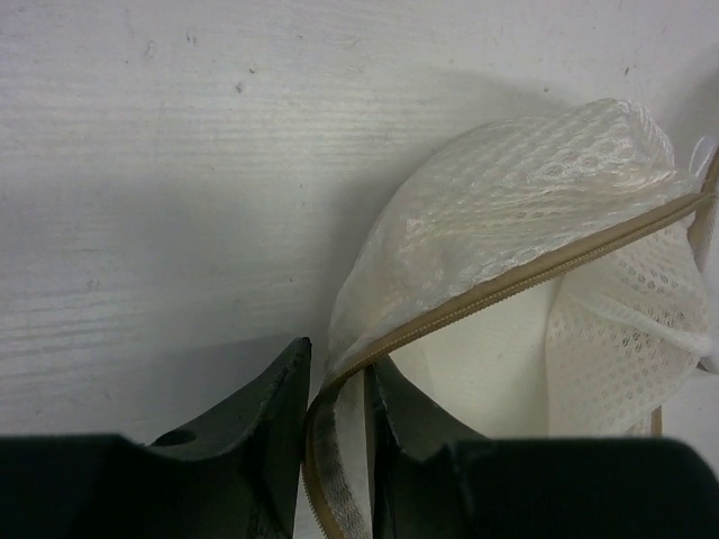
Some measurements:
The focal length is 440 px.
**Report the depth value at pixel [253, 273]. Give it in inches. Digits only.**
5.7

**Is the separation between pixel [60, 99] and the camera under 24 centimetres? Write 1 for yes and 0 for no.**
1

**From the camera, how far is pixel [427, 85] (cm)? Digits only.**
15.4

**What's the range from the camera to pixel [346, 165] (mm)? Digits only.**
149

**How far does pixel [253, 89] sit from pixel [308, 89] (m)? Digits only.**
0.017

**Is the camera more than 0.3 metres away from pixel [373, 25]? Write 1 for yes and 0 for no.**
0

